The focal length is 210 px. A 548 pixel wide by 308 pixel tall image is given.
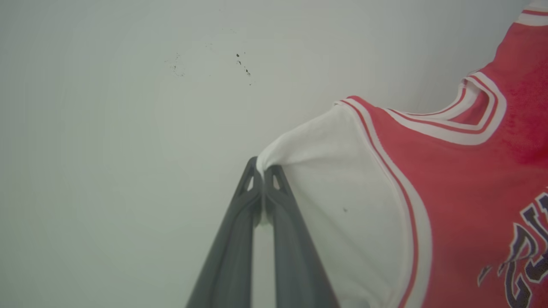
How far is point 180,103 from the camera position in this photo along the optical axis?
31.9 cm
